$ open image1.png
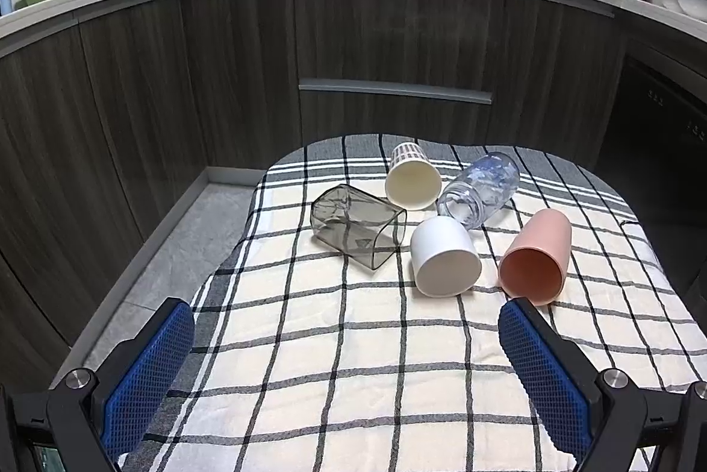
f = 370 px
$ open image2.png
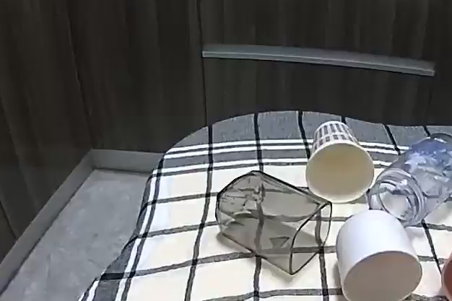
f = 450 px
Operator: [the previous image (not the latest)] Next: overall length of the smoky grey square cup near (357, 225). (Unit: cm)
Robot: Roughly 10.6 centimeters.
